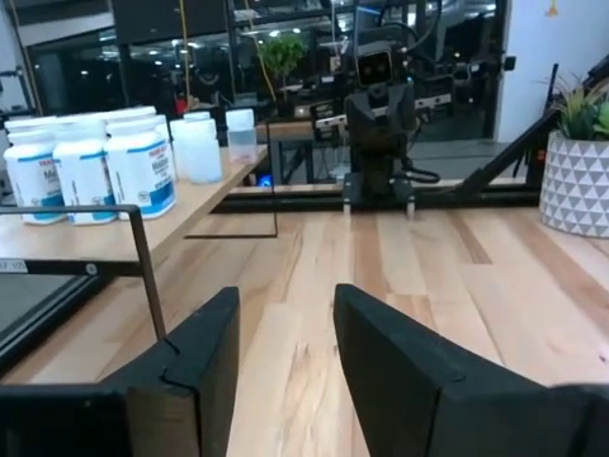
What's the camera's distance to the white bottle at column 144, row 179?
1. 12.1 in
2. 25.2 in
1. 12.1 in
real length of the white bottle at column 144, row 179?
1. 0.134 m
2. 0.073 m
2. 0.073 m
